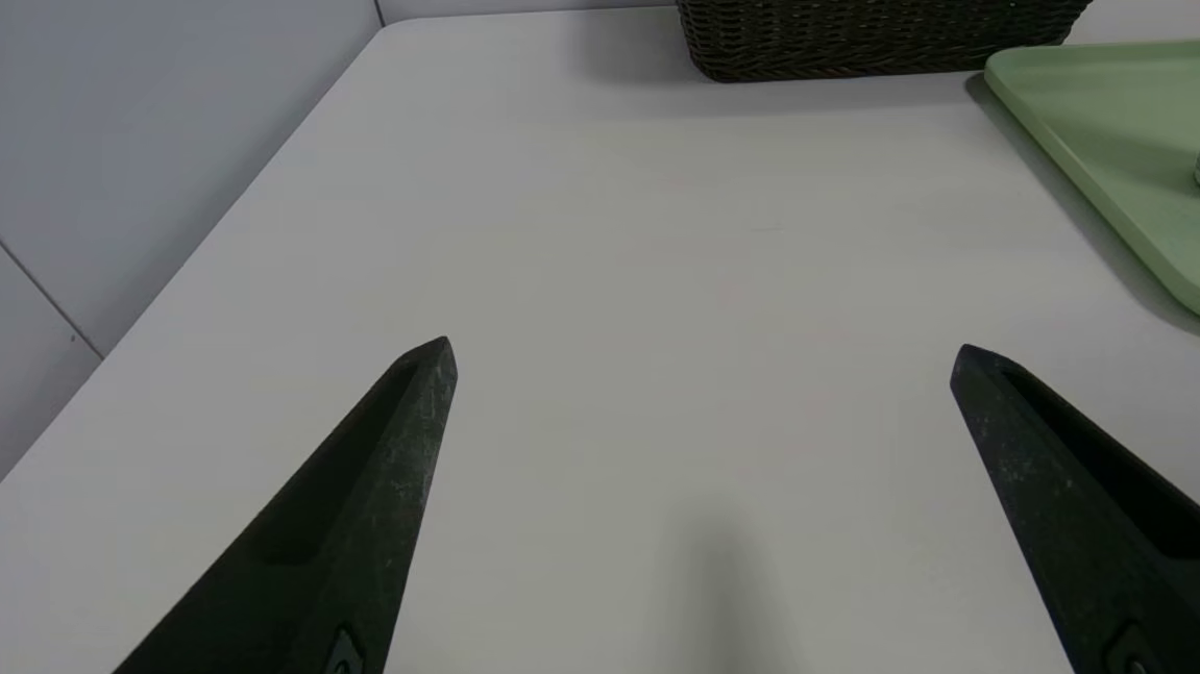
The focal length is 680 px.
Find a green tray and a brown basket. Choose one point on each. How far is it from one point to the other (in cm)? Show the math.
Green tray: at (1116, 105), depth ≈ 37.8 cm
Brown basket: at (759, 40), depth ≈ 40.6 cm
Offset in the image plane ≈ 20.5 cm
Depth offset = 40.6 - 37.8 = 2.8 cm
Total distance = √(offset in the image plane² + depth offset²) = √(20.5² + 2.8²) = 20.7 cm
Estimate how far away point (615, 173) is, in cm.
35.5
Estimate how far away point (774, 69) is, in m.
0.42
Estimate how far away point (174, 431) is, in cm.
23.8
